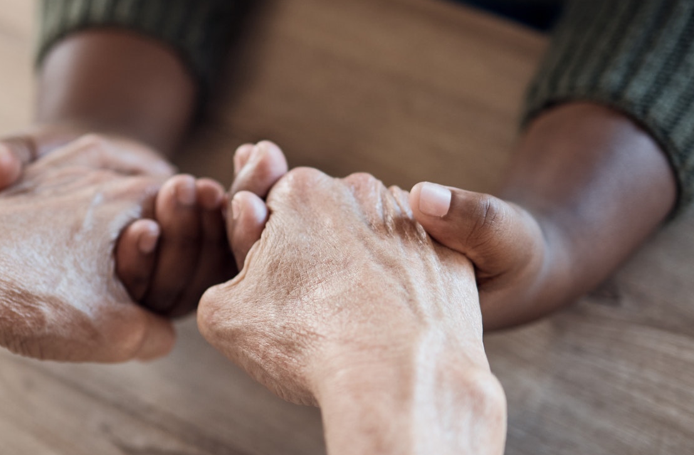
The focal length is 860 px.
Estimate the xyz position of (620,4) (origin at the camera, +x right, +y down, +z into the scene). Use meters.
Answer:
(0.18, -0.15, 0.61)

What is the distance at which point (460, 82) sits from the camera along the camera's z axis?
701 millimetres

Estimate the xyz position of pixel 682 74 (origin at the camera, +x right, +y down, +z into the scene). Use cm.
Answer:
(22, -10, 59)

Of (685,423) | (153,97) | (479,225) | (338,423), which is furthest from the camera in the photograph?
(153,97)

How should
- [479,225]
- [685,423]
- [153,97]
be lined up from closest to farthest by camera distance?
[479,225] → [685,423] → [153,97]

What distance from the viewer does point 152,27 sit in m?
0.66

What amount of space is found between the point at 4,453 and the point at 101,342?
0.30ft

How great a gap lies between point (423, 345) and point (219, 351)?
18cm

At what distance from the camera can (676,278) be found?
60cm

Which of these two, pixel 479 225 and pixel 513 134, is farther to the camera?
pixel 513 134

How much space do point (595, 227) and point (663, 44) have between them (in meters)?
0.13

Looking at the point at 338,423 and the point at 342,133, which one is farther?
the point at 342,133

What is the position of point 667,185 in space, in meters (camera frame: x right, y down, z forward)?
(0.21, -0.03, 0.58)

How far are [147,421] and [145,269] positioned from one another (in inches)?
3.8

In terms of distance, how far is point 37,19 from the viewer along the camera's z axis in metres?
0.69

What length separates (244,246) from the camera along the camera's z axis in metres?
0.50

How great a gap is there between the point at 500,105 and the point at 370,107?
0.33 feet

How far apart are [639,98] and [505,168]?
10 cm

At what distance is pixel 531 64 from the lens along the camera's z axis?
27.7 inches

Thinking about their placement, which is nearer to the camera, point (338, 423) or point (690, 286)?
point (338, 423)

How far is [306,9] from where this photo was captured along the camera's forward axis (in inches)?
29.7

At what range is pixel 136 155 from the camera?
60 cm

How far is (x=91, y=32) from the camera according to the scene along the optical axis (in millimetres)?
661
